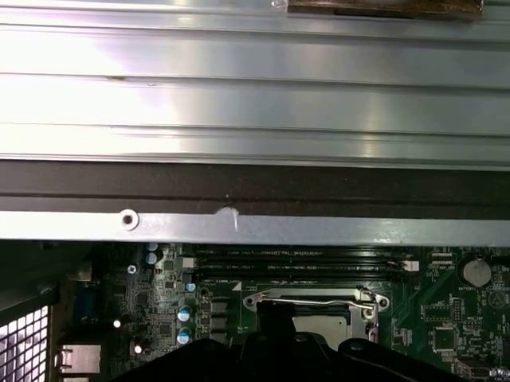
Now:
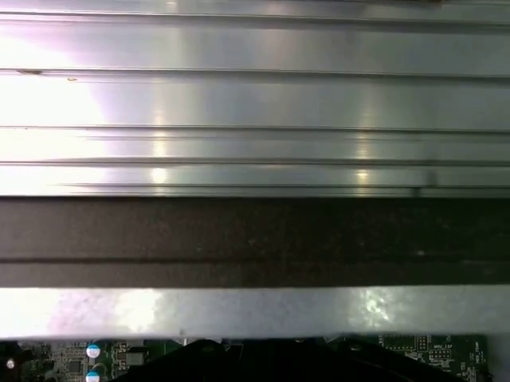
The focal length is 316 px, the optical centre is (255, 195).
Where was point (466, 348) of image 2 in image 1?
[494, 320]
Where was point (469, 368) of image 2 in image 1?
[497, 337]
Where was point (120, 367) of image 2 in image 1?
[203, 330]
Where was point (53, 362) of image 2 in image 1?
[147, 325]
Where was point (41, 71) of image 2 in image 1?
[125, 77]
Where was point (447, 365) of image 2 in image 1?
[478, 334]
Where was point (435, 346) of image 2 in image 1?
[468, 318]
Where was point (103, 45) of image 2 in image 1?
[181, 56]
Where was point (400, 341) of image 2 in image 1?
[438, 313]
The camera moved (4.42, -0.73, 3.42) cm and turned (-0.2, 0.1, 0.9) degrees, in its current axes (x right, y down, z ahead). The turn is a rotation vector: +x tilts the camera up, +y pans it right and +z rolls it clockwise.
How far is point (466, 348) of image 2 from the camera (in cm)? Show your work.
In image 1: (494, 320)
Lens distortion: small
Without the rotation = (494, 320) rotated by (0.2, -0.1, -0.9) degrees = (495, 315)
Parallax in y = 315 - 348 = -33 px
Pixels from centre = 315 - 195 = 120 px
Depth = (focal length * move down - pixels from centre * move ahead) / parallax = (316 * (-0.73) - 120 * 3.42) / (-33) = (-230.68 - 410.4) / (-33) = -641.08 / (-33) = 19.4 cm
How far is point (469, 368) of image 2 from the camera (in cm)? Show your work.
In image 1: (497, 337)
Lens distortion: small
Without the rotation = (497, 337) rotated by (0.2, -0.1, -0.9) degrees = (498, 332)
Parallax in y = 332 - 368 = -36 px
Pixels from centre = 332 - 195 = 137 px
Depth = (focal length * move down - pixels from centre * move ahead) / parallax = (316 * (-0.73) - 137 * 3.42) / (-36) = (-230.68 - 468.54) / (-36) = -699.22 / (-36) = 19.4 cm
